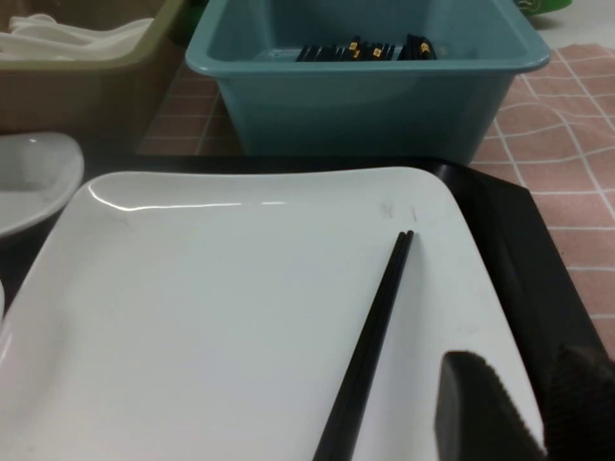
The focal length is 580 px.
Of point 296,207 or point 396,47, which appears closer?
point 296,207

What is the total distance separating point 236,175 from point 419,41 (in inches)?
11.29

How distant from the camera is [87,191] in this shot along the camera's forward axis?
1.195ft

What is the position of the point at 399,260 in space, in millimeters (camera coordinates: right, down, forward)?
(52, 17, 328)

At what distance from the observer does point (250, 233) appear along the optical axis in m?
0.360

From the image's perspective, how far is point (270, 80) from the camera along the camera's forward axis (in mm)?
368

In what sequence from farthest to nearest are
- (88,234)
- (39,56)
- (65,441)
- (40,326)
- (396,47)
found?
1. (396,47)
2. (39,56)
3. (88,234)
4. (40,326)
5. (65,441)

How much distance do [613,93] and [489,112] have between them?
20.1 centimetres

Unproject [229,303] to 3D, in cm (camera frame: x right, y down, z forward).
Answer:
(-4.3, 4.0, 31.6)

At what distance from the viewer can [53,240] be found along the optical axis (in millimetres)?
333

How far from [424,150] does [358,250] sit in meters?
0.109

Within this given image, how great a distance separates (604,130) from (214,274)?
1.093 ft

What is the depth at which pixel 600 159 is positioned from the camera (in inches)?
16.78

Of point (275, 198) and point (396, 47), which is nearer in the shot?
point (275, 198)

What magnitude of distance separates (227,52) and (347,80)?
121 mm

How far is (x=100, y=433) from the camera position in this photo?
25.6cm

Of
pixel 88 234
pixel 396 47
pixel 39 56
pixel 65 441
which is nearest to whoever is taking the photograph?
pixel 65 441

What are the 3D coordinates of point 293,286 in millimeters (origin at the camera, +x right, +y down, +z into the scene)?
(-8, 32, 325)

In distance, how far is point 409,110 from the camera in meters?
0.382

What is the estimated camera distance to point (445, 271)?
0.320m

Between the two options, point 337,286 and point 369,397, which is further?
point 337,286

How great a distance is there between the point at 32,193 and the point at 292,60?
29.2 cm

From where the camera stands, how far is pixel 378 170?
1.230 ft
